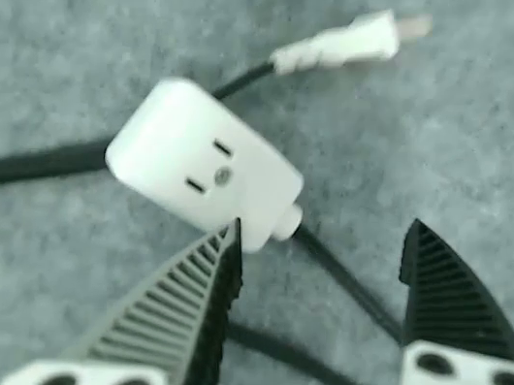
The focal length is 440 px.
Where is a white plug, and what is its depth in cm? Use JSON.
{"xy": [183, 151], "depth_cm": 11.4}
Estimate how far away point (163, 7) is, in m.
0.14
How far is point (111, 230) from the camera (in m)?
0.13
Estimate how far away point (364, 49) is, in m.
0.14
